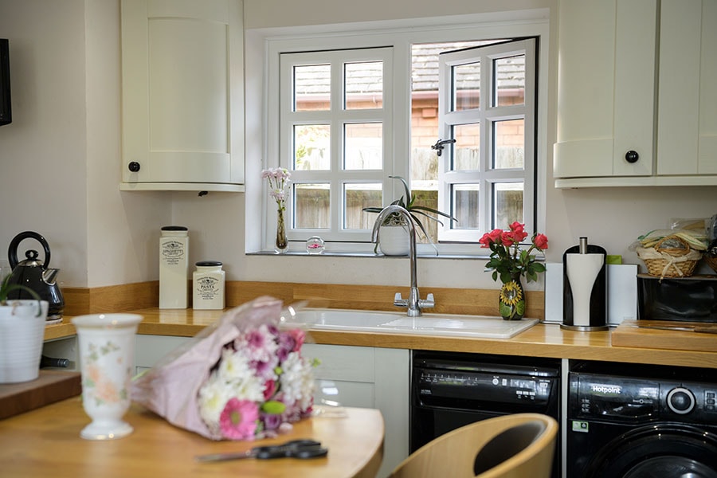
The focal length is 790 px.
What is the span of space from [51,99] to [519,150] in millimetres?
1908

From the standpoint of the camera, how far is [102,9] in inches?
126

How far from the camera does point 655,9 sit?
2652 millimetres

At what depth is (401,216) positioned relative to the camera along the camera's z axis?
3377 mm

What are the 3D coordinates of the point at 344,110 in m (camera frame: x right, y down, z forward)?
(-0.06, -0.59, 3.61)

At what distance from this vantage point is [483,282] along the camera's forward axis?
10.4ft

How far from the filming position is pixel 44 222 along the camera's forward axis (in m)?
3.13

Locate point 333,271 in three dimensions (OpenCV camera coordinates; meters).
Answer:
(-0.11, 0.14, 3.37)

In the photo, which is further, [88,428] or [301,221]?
[301,221]

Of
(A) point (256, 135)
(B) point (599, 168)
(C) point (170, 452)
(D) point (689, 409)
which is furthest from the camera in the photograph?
(A) point (256, 135)

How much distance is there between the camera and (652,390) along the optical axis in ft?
7.72

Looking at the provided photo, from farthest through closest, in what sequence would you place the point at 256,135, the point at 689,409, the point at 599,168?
the point at 256,135, the point at 599,168, the point at 689,409

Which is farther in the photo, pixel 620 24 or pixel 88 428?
pixel 620 24

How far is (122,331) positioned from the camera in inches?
56.1

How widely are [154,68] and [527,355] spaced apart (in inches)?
75.2

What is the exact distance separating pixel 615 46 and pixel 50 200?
7.19 ft

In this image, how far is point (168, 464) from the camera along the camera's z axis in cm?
131

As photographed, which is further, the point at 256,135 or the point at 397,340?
the point at 256,135

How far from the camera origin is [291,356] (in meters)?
1.52

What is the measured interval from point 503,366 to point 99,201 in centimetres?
172

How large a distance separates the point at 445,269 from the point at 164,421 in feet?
5.94

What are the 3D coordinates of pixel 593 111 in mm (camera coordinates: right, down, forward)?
(812, -442, 2740)

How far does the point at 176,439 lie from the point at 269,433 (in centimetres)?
17
